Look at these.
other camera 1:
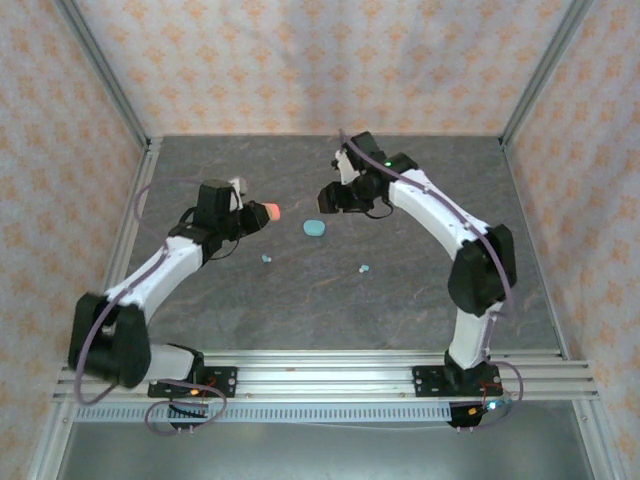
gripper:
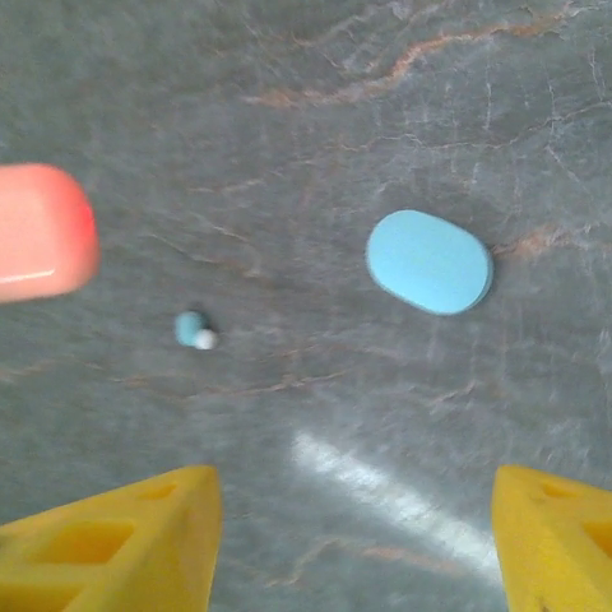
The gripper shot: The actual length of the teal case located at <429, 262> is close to 2.4 in.
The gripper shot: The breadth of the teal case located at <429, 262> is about 1.6 in.
